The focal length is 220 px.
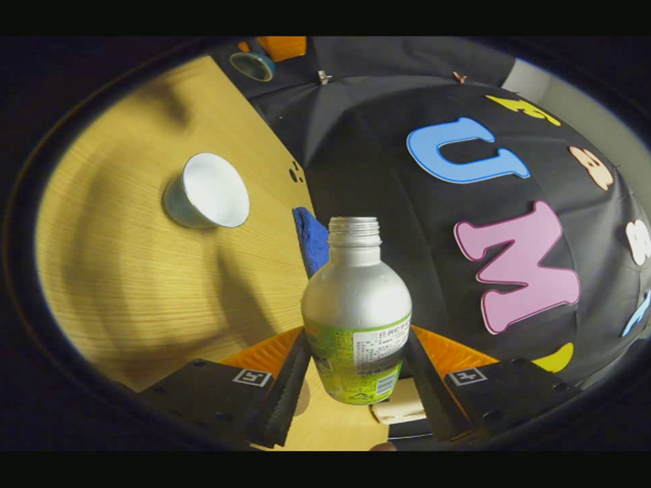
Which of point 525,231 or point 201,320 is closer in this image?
point 201,320

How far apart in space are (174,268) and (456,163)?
1.854 ft

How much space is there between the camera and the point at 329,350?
0.328 ft

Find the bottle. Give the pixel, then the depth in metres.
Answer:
(356, 291), 0.095 metres

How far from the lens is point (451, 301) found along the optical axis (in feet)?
1.439

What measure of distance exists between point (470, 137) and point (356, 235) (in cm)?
52.9

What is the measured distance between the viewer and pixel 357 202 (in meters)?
0.521

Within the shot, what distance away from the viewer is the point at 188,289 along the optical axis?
5.83 inches

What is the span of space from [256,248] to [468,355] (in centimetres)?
27.0

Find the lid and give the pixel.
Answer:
(252,64)

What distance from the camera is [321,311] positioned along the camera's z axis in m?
0.098

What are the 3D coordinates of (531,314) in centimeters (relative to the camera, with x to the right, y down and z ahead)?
(53.1, 21.3, 33.6)

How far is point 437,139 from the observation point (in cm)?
40.8

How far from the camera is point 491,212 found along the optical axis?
1.358ft

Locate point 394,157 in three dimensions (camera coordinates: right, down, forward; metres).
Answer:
(0.158, -0.238, 0.458)

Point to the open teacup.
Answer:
[207, 191]

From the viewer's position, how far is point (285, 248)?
380mm

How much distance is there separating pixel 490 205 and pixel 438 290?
282 mm

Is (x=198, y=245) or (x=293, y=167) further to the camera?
(x=293, y=167)

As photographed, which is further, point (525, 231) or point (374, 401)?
point (525, 231)
